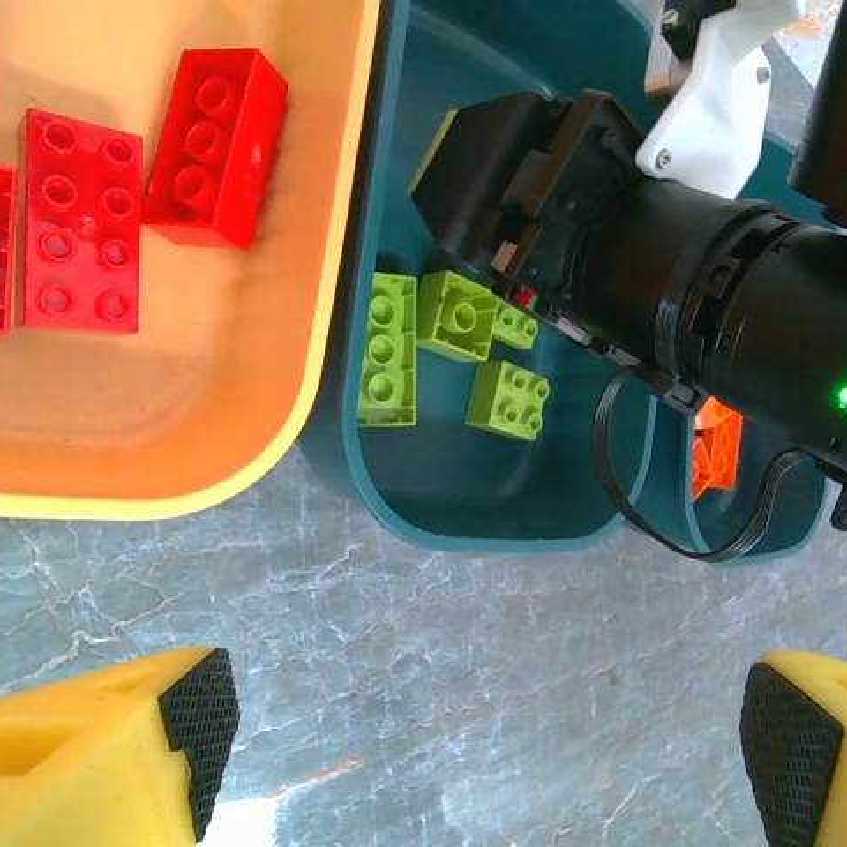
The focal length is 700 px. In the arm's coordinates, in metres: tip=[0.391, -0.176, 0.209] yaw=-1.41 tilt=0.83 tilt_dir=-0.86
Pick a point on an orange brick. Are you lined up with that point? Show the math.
Orange brick: pixel (715, 450)
Going straight down, the gripper lands at: (109, 509)
Error right in the image ≈ 0.352 m
Error up in the image ≈ -0.005 m (measured in the arm's xy plane; from this camera angle, the point appears above the landing spot)
Image right, in the arm's axes = (cos(yaw), sin(yaw)) = (cos(-1.41), sin(-1.41)) = (0.160, -0.987)
Image up, in the arm's axes = (-sin(yaw), cos(yaw)) = (0.987, 0.160)
Move = error right × image right + error up × image up = 0.352 × (0.160, -0.987) + (-0.005) × (0.987, 0.160) = (0.051, -0.348) m
Goal = tip + move = (0.391, -0.176) + (0.051, -0.348) = (0.442, -0.524) m
Length of the move = √(0.051² + (-0.348)²) = 0.352 m
Lined up (within 0.02 m)? 0.352 ≥ 0.02, so no
